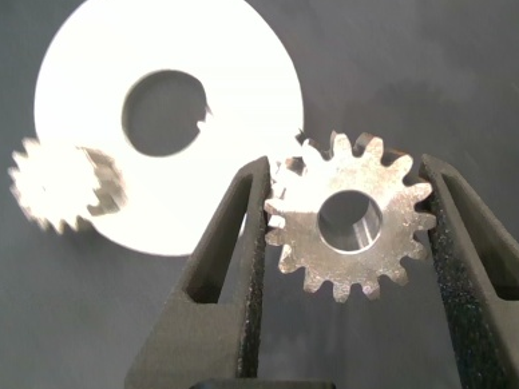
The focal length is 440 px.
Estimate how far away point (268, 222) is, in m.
0.11
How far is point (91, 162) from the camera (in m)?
0.20
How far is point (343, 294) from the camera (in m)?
0.11
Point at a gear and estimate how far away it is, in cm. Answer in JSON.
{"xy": [345, 254], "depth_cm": 10.5}
